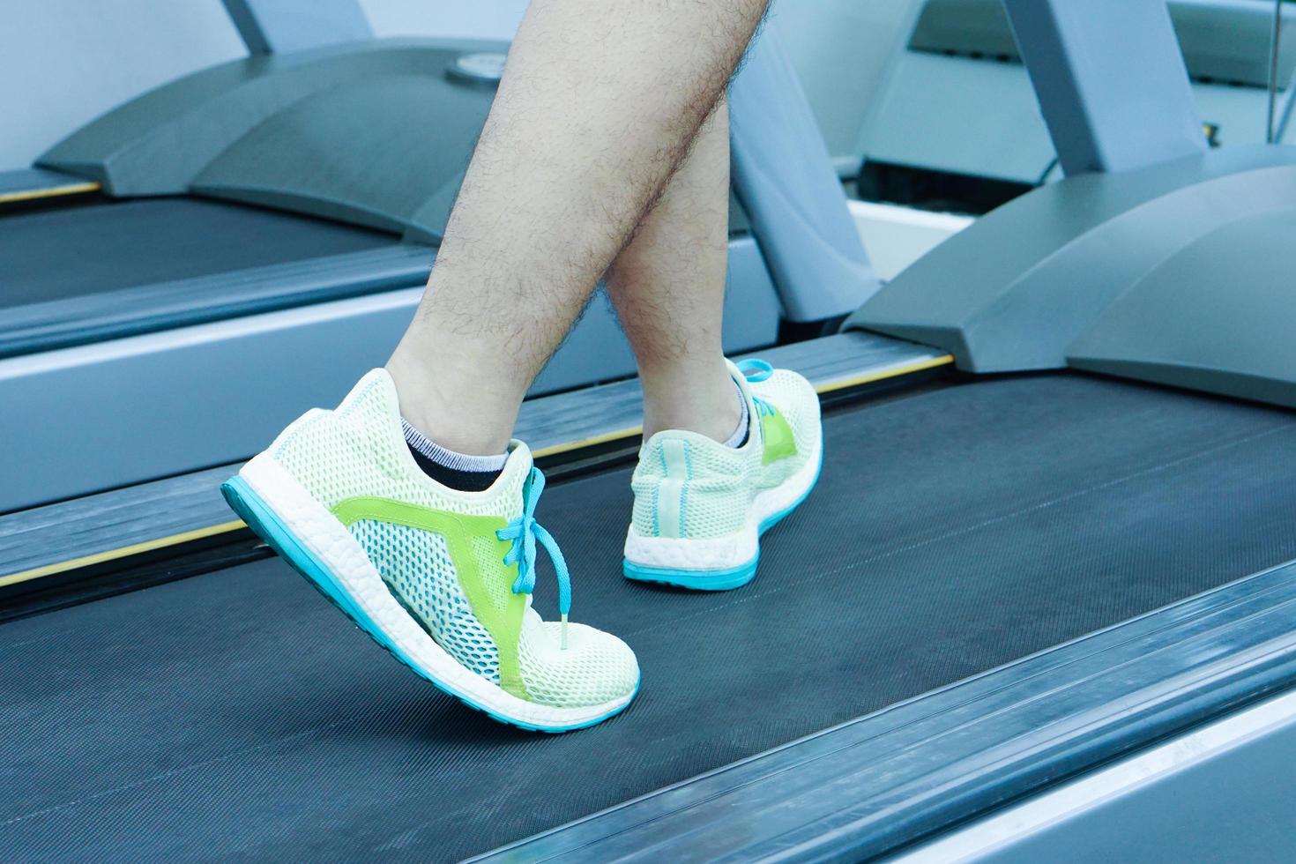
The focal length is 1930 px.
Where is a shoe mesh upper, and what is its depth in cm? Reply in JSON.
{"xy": [425, 554], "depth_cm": 113.3}
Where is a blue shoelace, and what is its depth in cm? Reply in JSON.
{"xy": [526, 548], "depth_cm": 117.6}
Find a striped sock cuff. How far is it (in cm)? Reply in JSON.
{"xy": [450, 453], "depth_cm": 113.7}
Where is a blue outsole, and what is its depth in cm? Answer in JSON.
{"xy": [345, 600], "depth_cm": 111.2}
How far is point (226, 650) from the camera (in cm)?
134.2
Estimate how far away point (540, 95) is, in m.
1.116
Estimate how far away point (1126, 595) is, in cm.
139.2
